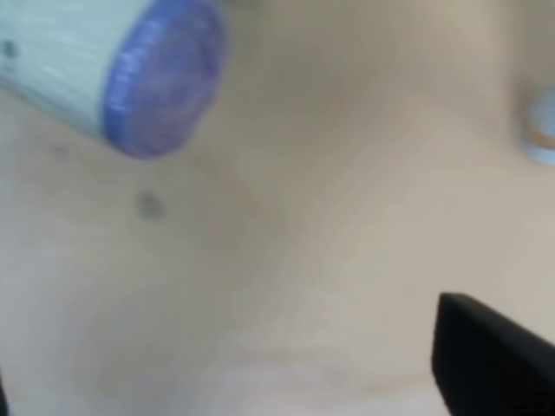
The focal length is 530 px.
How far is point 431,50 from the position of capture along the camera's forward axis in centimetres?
39.6

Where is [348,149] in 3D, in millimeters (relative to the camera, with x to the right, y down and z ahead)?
(49, -52, 398)

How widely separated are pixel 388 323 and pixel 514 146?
0.15 meters

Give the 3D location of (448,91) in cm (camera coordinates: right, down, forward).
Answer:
(12.1, -9.3, 38.9)

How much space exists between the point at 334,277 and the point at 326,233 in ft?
0.11

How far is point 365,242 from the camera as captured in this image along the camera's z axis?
38.7cm

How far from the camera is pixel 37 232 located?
0.44 m

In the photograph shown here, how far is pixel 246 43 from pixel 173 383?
26.8 centimetres

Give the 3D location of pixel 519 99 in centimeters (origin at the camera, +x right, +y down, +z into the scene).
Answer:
(16.7, -8.5, 37.9)

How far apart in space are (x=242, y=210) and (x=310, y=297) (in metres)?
0.08

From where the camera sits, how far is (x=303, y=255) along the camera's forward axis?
394 millimetres

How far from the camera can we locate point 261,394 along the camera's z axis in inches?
15.19

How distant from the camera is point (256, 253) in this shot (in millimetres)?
400

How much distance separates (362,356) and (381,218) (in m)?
0.10

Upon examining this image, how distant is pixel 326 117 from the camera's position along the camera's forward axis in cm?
40.4

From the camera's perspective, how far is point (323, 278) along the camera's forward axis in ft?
1.28

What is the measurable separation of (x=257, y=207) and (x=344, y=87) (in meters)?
0.11

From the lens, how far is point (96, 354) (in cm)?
41.1
